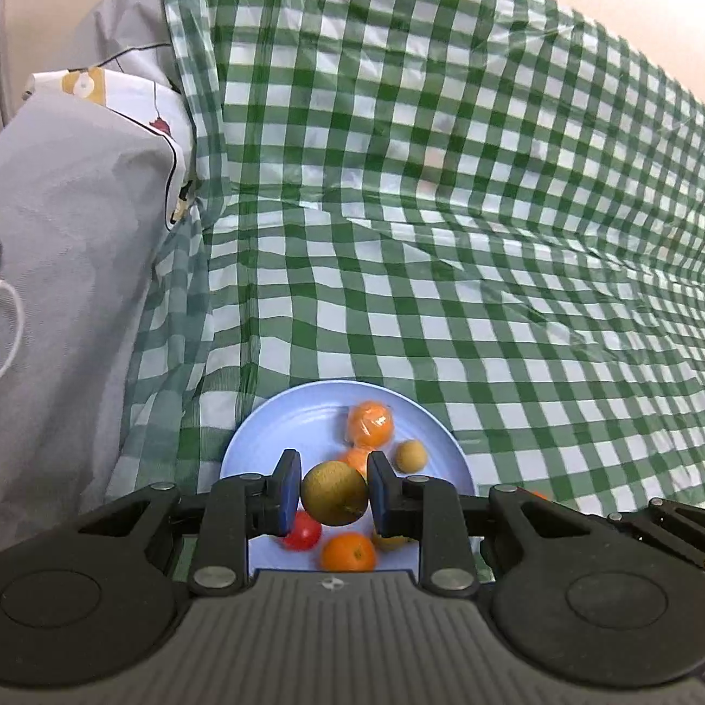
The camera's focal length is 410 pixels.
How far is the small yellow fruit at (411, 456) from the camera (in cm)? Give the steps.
Real size ≈ 2.8 cm
Edge pixels: (394, 456), (428, 456)
Size in pixels = 428 - 394 = 34 px
Distance = focal length * real size / size in pixels = 410 * 2.8 / 34 = 33.8 cm
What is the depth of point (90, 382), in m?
0.261
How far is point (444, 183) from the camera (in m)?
0.583
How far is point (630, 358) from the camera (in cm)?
48.7
